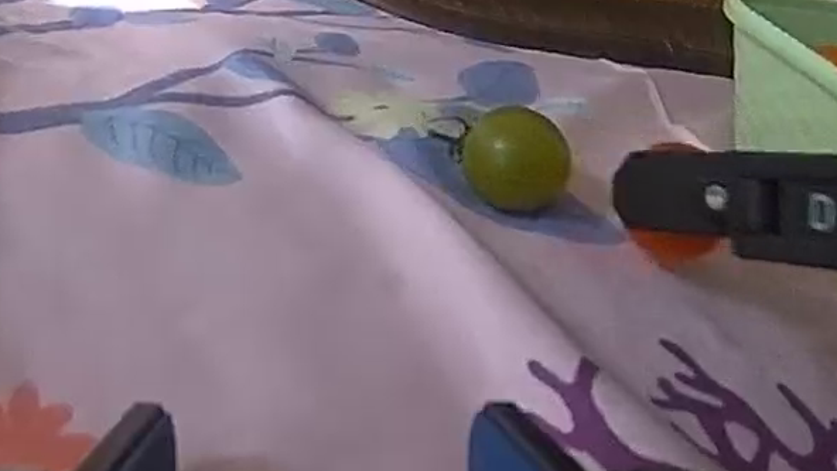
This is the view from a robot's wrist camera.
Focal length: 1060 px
Input: Hey, how wide's the green fruit located at (x=512, y=152)?
Output: 2.8 centimeters
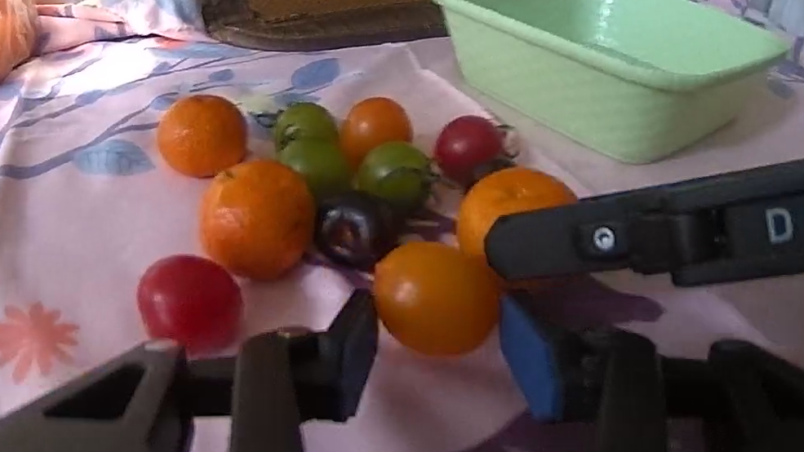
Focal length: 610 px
Input: Hey, how wide's the orange-coloured tomato located at (x=435, y=299)?
Output: 3.0 centimeters
